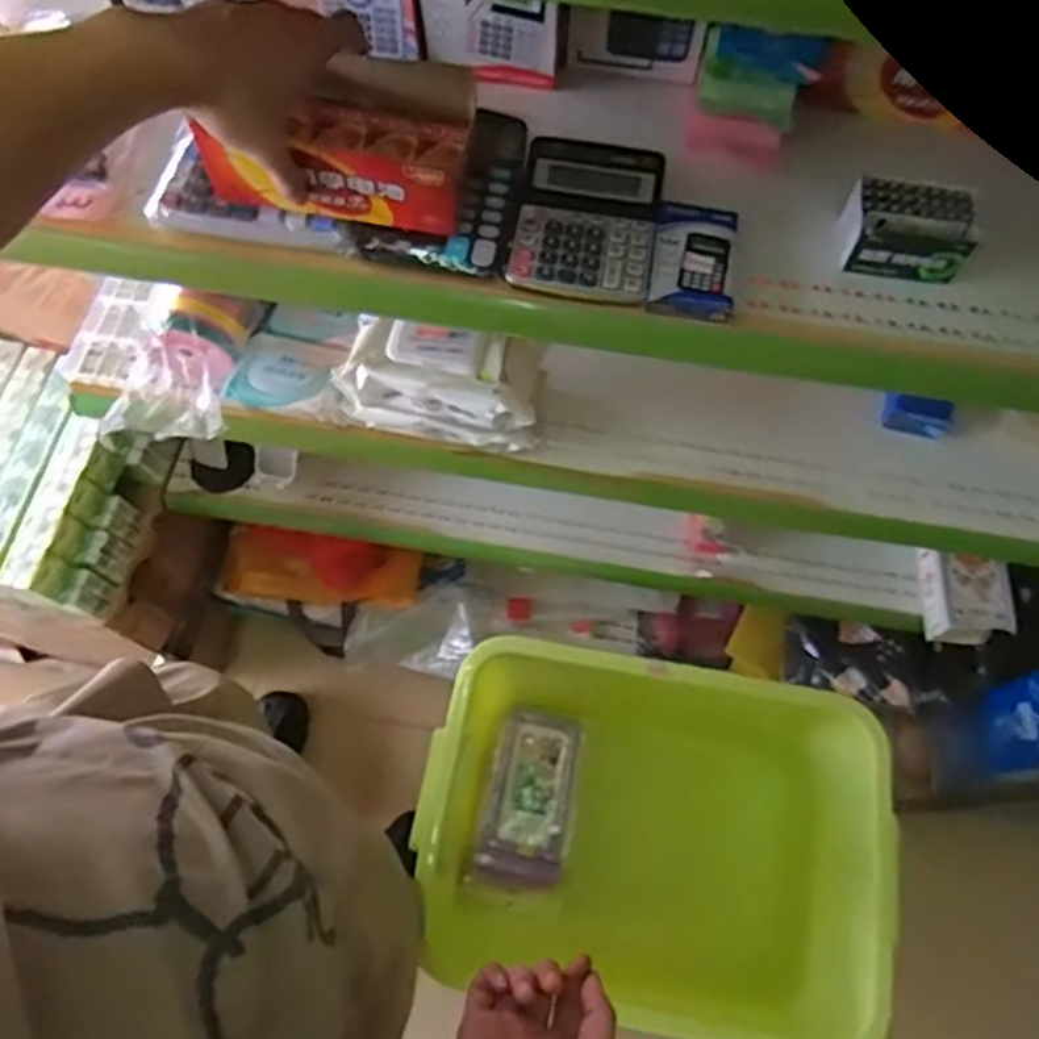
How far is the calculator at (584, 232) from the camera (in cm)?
64.2
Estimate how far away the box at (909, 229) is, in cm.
63.2
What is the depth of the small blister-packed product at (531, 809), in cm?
112.5
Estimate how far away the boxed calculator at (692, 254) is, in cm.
63.4
